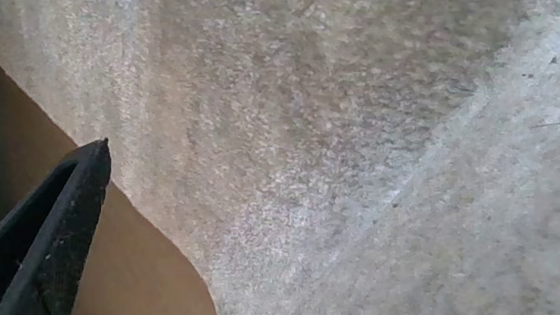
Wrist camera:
- Tell me the distance from the camera to the spot at pixel column 355, row 157. [mm]
- About 186 mm.
- Order the spot at pixel column 269, row 38 and the spot at pixel column 156, row 0 by distance to the camera: which is closest?
- The spot at pixel column 269, row 38.
- What's the distance from my viewpoint to the spot at pixel column 190, row 49? [mm]
- About 222 mm.
- The spot at pixel column 314, row 211 — depth? [mm]
- About 212 mm.
- Measure the spot at pixel column 156, row 0 to the spot at pixel column 355, row 157, straight line. [mm]
- About 110 mm.
- Is the spot at pixel column 235, row 304 farther from the camera than the spot at pixel column 218, row 57? Yes or no?
- Yes.
